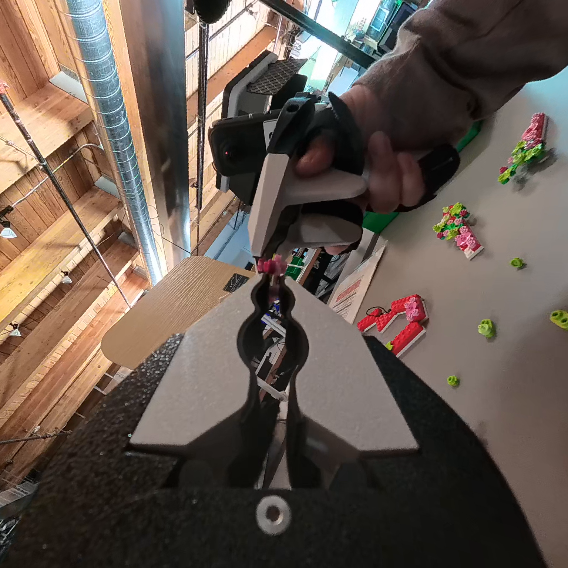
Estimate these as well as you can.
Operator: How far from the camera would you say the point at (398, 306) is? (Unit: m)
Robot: About 0.36 m
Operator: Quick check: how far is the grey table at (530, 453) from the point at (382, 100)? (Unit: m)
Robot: About 0.22 m
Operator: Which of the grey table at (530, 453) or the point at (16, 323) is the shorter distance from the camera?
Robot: The grey table at (530, 453)
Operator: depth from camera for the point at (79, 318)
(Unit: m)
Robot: About 4.17 m
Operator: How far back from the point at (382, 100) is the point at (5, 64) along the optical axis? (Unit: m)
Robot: About 2.04 m
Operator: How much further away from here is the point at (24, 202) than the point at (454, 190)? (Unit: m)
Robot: About 2.47 m
